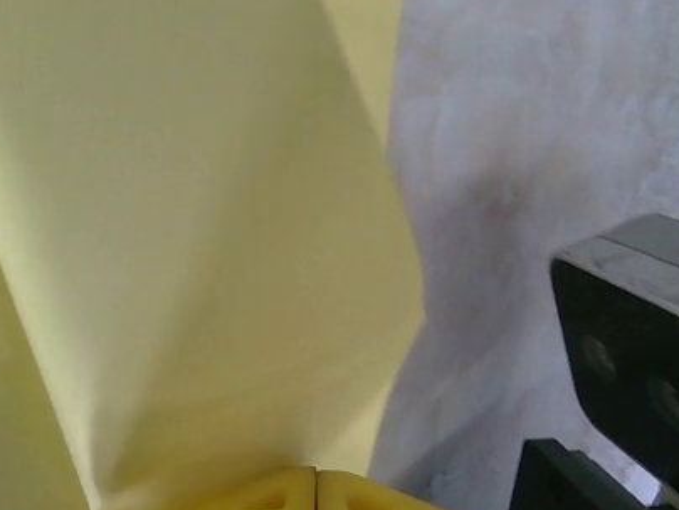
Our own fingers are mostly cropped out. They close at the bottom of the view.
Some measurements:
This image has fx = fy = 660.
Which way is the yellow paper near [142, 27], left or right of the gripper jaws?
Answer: To reach the yellow paper near [142, 27], the hand has to go left.
